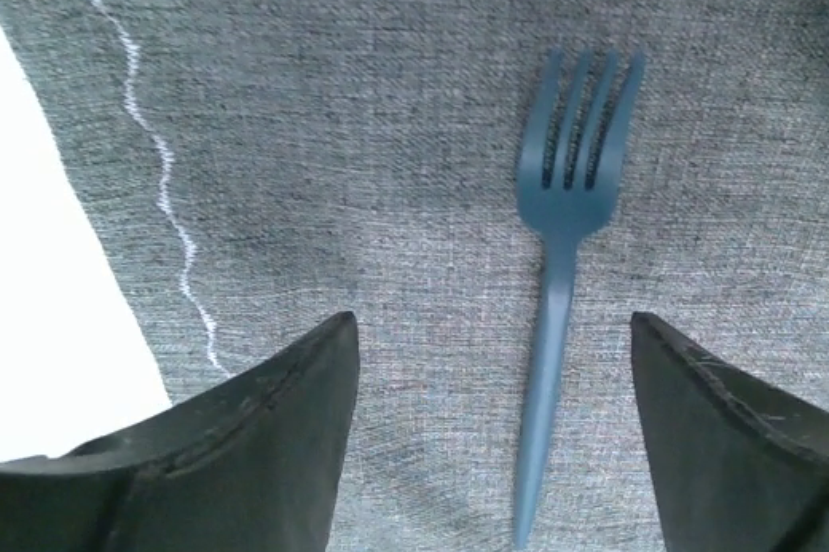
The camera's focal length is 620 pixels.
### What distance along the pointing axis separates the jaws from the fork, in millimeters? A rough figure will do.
17 millimetres.

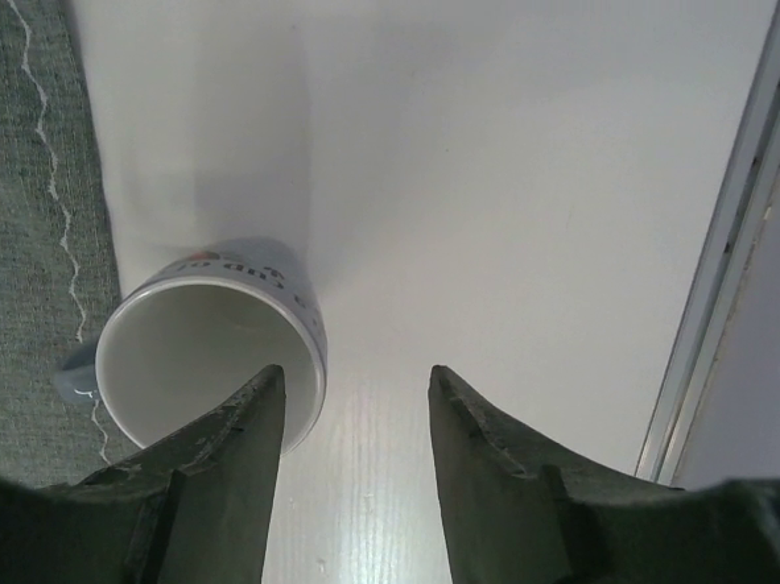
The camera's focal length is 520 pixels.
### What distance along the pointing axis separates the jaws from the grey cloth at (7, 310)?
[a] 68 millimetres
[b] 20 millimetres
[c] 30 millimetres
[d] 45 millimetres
[a] 68 millimetres

